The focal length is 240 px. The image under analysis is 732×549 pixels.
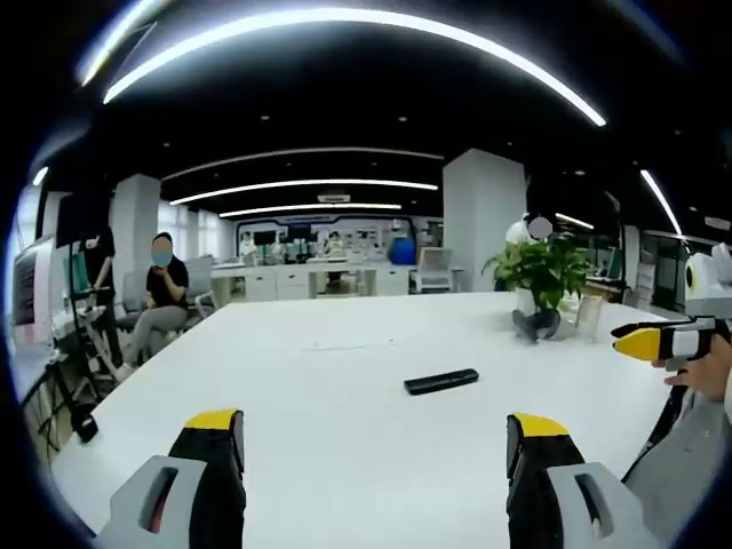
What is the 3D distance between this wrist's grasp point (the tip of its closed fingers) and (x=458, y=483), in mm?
202

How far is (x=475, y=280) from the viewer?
2792 millimetres

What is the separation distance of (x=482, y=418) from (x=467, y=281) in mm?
2867

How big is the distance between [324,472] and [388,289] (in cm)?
265.1

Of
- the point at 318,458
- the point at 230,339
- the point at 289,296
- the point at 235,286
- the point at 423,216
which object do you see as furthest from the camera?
the point at 423,216

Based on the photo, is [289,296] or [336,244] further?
[336,244]

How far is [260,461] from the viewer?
0.729ft

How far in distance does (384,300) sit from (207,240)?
4461mm

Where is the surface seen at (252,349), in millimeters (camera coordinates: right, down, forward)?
(-322, 143, 554)

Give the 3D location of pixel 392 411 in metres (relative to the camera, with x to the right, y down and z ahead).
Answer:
(0.025, 0.183, 0.346)

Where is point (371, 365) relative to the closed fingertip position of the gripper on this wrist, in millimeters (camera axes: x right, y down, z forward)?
(-10, 102, 376)

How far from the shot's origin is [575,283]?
575 mm

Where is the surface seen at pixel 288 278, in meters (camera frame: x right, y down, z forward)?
(-0.985, -0.171, 2.573)

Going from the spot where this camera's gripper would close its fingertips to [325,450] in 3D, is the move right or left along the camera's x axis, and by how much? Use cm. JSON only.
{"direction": "left", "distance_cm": 6.4}

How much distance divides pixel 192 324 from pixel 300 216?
3517 millimetres

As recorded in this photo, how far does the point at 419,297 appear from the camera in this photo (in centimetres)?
112.8

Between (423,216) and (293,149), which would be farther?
(423,216)

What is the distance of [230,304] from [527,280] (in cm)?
123.8

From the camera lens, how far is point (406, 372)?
1.535 feet

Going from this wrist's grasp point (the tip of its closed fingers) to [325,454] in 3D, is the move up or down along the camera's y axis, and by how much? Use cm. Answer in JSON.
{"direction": "down", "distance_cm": 15.2}

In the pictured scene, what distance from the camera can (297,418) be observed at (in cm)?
32.1

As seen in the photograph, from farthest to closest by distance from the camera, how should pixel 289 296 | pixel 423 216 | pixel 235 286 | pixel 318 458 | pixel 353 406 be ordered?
1. pixel 423 216
2. pixel 235 286
3. pixel 289 296
4. pixel 353 406
5. pixel 318 458

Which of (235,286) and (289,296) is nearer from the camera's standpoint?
(289,296)

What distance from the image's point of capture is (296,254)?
434.9 centimetres

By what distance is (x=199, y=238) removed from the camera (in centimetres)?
362.6

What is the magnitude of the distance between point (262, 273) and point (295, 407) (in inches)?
97.55

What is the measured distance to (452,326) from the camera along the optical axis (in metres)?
0.727
